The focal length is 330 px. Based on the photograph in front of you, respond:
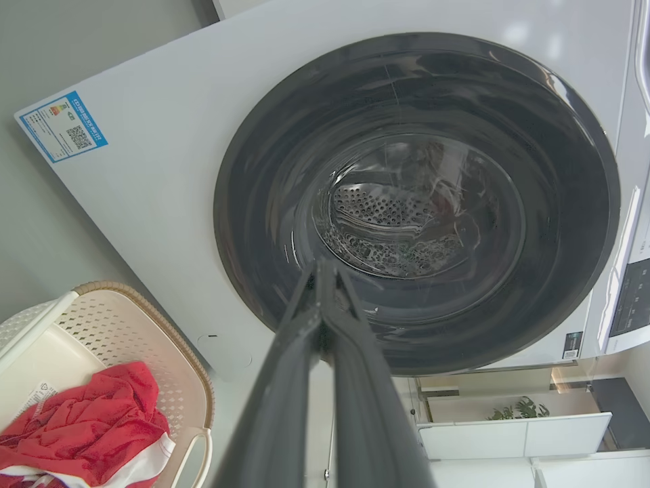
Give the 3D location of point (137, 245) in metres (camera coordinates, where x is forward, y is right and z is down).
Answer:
(0.491, -0.283, 0.002)

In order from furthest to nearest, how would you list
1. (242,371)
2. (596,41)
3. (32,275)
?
(242,371) → (32,275) → (596,41)

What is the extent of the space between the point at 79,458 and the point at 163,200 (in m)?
0.331

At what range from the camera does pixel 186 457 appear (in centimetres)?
46.2

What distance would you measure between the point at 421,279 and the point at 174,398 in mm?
433

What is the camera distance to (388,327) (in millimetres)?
543

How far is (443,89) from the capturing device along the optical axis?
32.1 centimetres

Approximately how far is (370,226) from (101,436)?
44.9 centimetres

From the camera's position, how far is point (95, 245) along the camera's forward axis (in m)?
0.523

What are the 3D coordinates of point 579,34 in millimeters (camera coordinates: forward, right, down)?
(293, 230, -190)

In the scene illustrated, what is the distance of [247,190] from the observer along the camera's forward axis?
0.399 meters

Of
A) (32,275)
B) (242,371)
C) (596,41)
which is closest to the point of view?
(596,41)

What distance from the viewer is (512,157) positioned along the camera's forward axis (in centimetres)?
34.4

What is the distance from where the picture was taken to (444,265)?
1.606 feet

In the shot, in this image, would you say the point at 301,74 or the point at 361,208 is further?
the point at 361,208

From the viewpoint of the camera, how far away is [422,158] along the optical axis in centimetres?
38.5

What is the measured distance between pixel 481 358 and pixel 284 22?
52.0 centimetres

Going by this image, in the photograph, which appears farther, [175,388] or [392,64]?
[175,388]

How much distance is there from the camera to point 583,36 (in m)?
0.293

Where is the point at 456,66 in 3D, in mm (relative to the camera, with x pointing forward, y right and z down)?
(312, 123, -167)

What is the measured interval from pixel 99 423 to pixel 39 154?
0.388 m

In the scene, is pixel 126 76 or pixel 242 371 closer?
pixel 126 76

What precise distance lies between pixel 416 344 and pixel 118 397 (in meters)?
0.451
